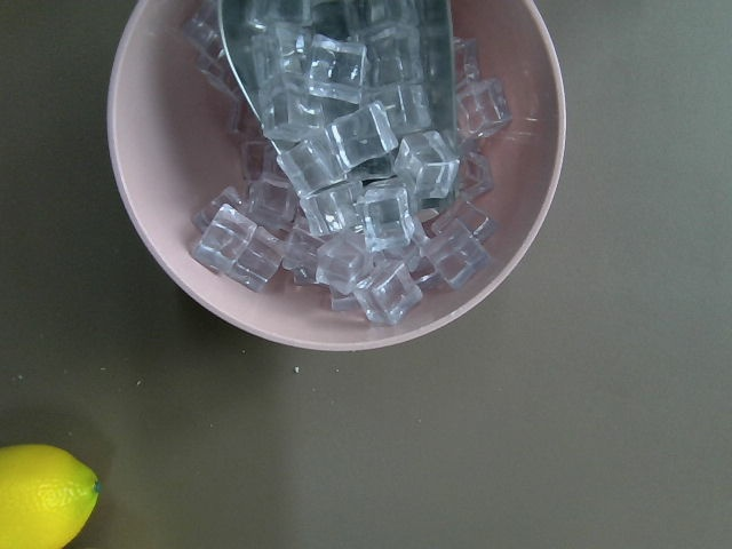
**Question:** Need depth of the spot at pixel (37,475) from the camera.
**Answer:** Approximately 29.1 cm.

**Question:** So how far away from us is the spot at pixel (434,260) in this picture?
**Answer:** Estimated at 26.1 cm.

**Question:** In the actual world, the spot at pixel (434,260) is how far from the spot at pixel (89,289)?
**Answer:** About 21.7 cm, straight-line.

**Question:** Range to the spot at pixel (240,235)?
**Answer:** 26.6 cm.

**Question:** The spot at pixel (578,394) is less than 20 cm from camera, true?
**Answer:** no

